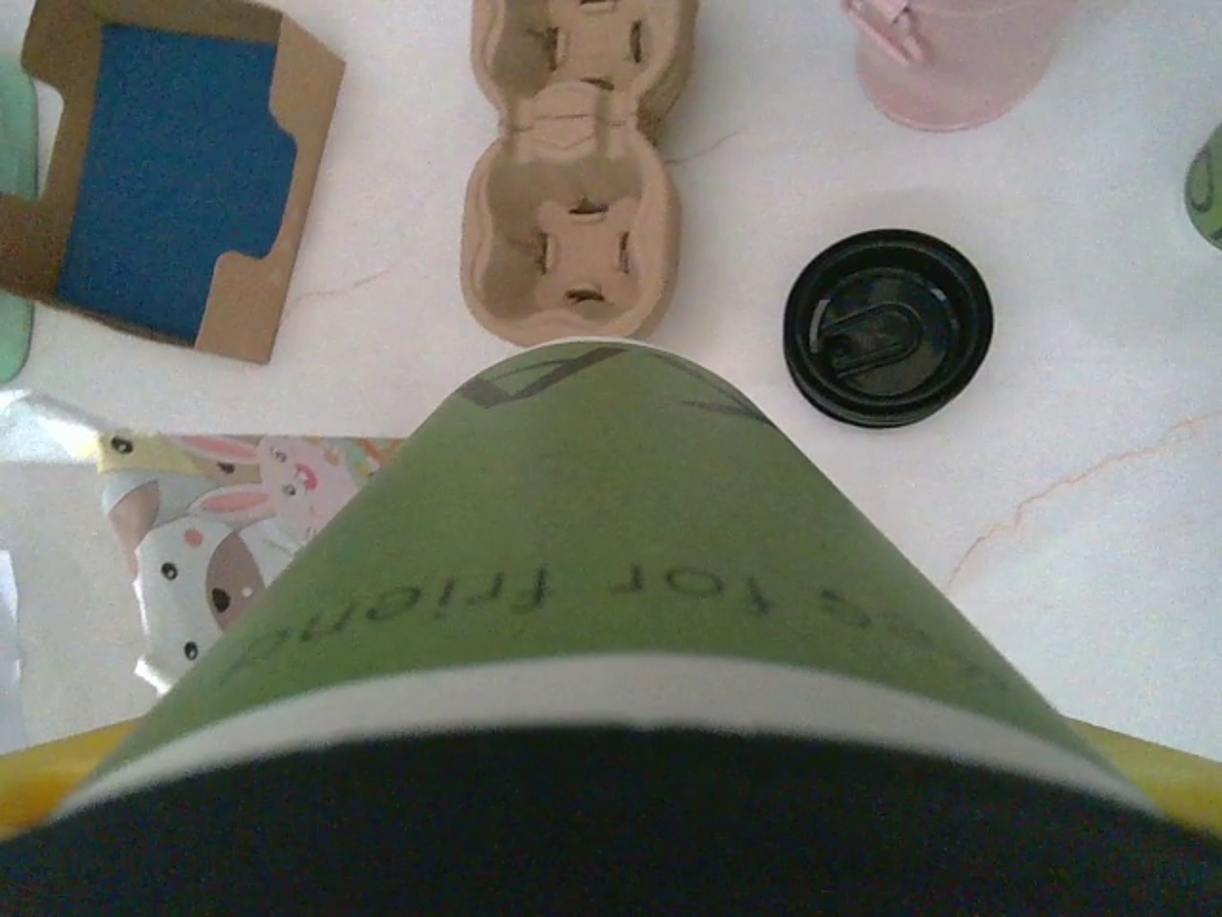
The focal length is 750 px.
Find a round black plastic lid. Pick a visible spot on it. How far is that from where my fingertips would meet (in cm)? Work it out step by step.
Where the fingertips would meet: at (617, 727), depth ~ 9.4 cm
Round black plastic lid: at (888, 314), depth ~ 35.6 cm
Forward = object depth - fingertip depth = 35.6 - 9.4 = 26.2 cm
Right of the fingertips ~ 13.3 cm
Down from the fingertips ~ -10.2 cm
Distance = sqrt(forward**2 + right**2 + down**2) = sqrt(26.2**2 + 13.3**2 + (-10.2)**2) = 31.1 cm
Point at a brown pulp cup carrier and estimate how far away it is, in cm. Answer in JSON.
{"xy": [569, 224], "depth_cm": 39.8}
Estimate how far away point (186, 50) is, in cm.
51.4
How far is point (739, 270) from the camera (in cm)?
40.5
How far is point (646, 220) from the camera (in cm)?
34.5
